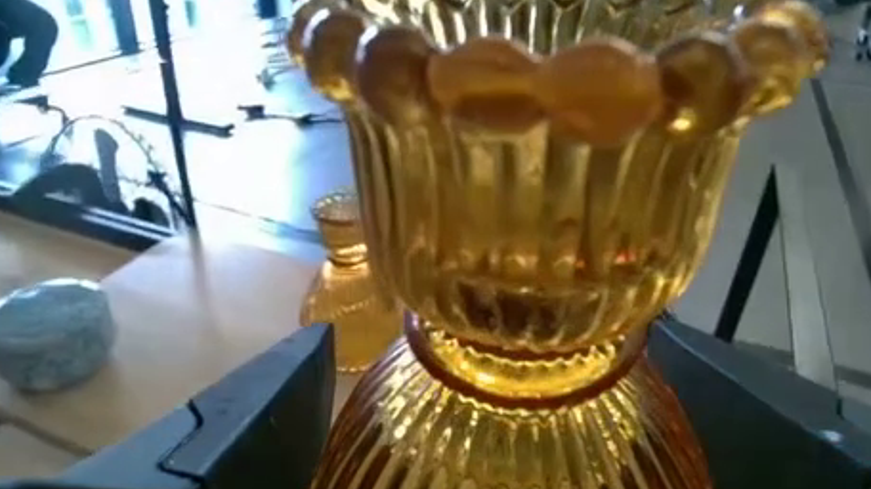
Query: How far is the fingertip position from the small round holder at x=48, y=325?
[A] 307 mm
[B] 668 mm
Result: [A] 307 mm
